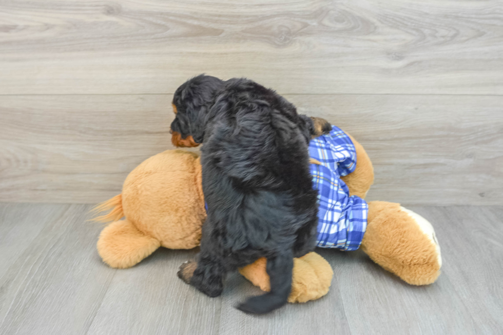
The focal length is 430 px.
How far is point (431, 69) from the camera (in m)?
0.712
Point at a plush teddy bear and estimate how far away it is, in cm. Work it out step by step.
Position in the image: (341, 219)
Edge pixels: (97, 206), (433, 232)
Apparent span = sqrt((433 - 97)^2 + (232 - 206)^2) = 337 px
True span ≈ 50.5 cm
Depth = focal length * true span / apparent span = 430 * 50.5 / 337 = 64.4 cm
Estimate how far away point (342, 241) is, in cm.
63.5
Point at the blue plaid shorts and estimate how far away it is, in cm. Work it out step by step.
Position in the image: (336, 192)
Edge pixels: (332, 125), (344, 250)
Apparent span = sqrt((344 - 332)^2 + (250 - 125)^2) = 126 px
True span ≈ 18.3 cm
Depth = focal length * true span / apparent span = 430 * 18.3 / 126 = 62.5 cm
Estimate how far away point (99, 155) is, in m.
0.785
